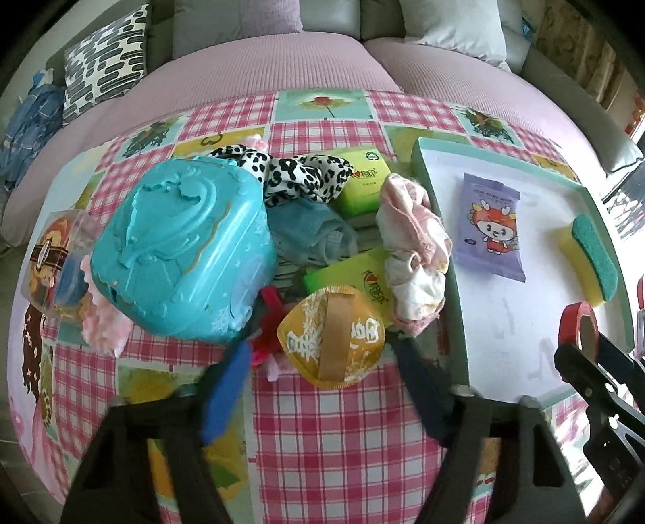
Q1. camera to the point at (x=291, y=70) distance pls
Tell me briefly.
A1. It's 0.312 meters away.

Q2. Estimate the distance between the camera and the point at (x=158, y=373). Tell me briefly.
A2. Looks like 0.140 meters.

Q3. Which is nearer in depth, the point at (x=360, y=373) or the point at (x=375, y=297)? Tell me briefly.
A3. The closer one is the point at (x=360, y=373).

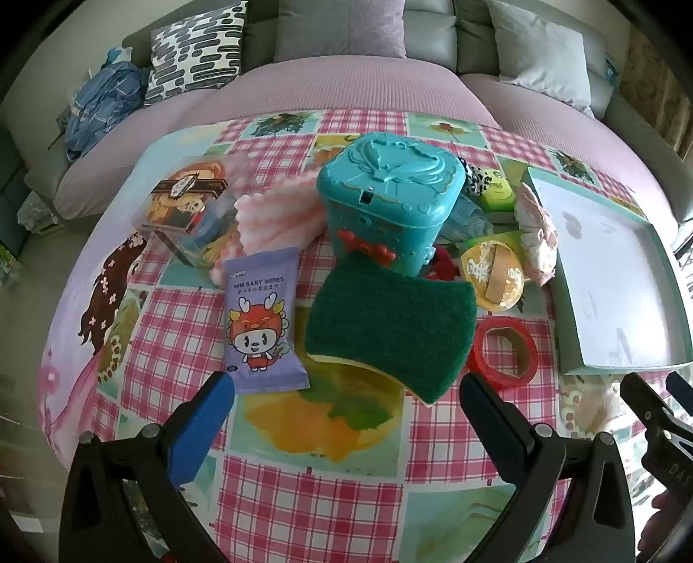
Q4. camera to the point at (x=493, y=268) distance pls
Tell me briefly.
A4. It's 0.158 meters away.

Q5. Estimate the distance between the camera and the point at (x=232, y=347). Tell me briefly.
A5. Looks like 0.170 meters.

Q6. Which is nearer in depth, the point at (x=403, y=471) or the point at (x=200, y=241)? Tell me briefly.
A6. The closer one is the point at (x=403, y=471).

